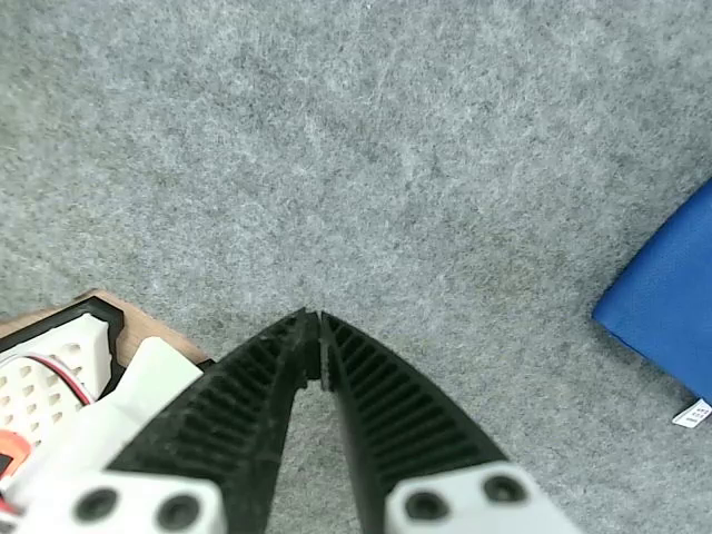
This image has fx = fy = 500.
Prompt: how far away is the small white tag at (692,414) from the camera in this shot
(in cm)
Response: roughly 25.1 cm

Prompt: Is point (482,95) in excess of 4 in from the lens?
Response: yes

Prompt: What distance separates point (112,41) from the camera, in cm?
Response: roughly 17.4 cm

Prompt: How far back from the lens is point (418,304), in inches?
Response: roughly 8.6 in

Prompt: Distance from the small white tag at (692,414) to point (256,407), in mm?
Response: roughly 247 mm

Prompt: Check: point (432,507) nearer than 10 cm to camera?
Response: yes

